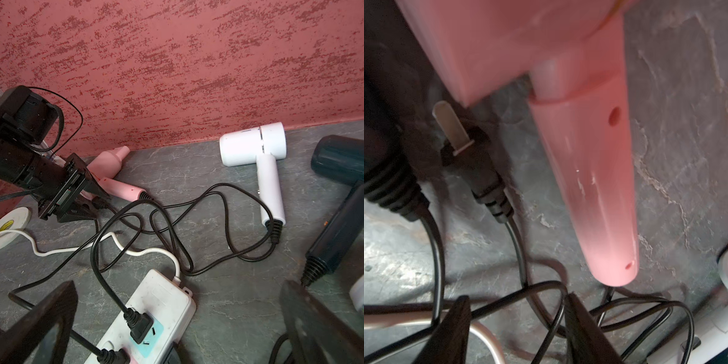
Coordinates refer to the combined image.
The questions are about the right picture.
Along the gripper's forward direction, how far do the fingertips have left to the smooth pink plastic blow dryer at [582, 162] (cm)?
1.0 centimetres

